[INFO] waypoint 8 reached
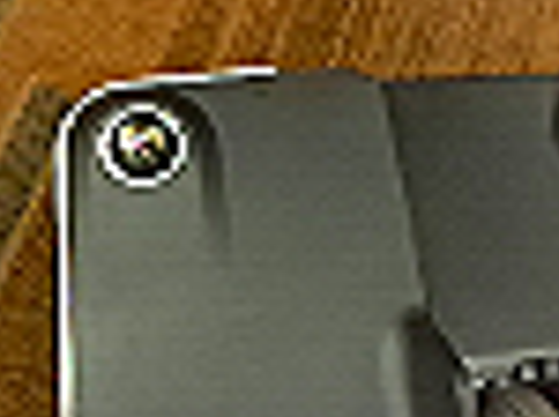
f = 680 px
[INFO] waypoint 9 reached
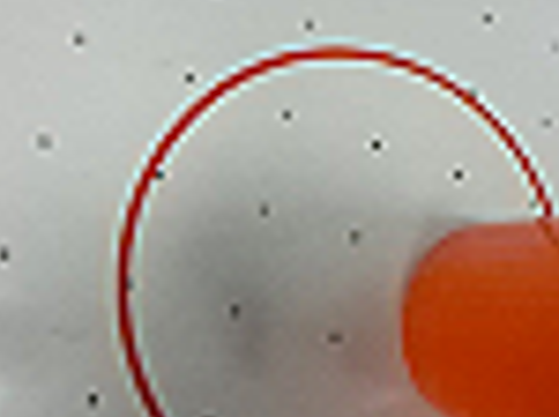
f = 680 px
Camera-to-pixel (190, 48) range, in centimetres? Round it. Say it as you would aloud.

Seventeen centimetres.

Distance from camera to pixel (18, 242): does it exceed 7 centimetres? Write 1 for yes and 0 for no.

1

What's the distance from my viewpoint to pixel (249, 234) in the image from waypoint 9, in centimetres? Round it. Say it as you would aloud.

Seventeen centimetres.

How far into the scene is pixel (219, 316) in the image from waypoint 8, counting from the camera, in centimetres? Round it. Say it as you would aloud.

Forty-two centimetres.

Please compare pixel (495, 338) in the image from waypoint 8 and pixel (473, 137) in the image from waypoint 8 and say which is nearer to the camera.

Pixel (495, 338) in the image from waypoint 8.

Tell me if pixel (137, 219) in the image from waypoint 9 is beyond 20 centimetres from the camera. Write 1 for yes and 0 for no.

0

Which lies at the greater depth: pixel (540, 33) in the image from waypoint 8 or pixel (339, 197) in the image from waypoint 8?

Pixel (540, 33) in the image from waypoint 8.

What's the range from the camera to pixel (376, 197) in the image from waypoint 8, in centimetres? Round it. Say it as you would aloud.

Forty-six centimetres.

